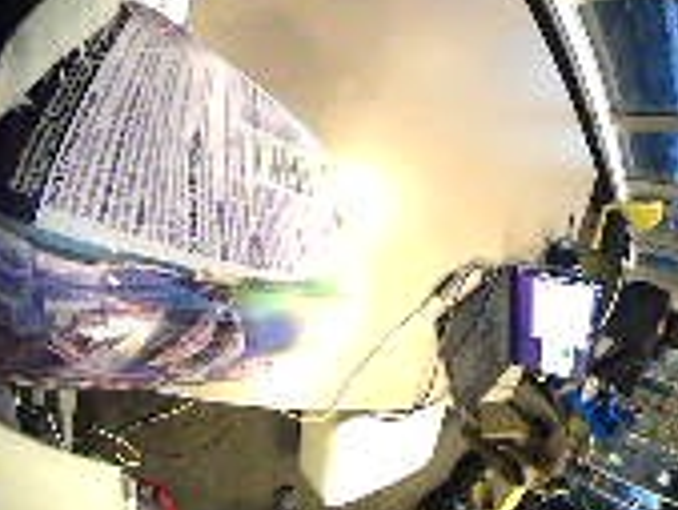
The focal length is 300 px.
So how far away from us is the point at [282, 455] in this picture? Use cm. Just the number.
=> 129.2
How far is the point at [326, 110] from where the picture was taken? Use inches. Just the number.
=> 14.6
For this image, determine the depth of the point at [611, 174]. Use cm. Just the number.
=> 211.6
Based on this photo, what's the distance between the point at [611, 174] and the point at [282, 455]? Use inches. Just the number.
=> 139.2
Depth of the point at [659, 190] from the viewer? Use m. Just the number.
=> 1.875
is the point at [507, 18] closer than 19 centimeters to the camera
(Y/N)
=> N.
